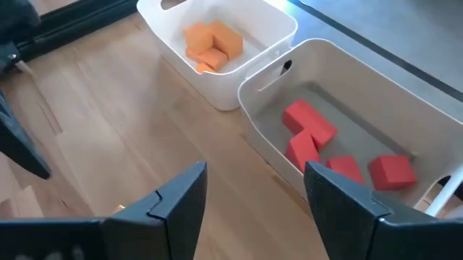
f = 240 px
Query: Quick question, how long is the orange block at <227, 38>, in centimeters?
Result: 6.5 centimeters
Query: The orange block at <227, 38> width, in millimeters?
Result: 36 millimeters
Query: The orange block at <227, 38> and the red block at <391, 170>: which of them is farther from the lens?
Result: The orange block
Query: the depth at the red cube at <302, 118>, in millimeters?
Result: 281 millimeters
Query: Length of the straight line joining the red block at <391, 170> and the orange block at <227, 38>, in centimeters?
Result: 27.7 centimeters
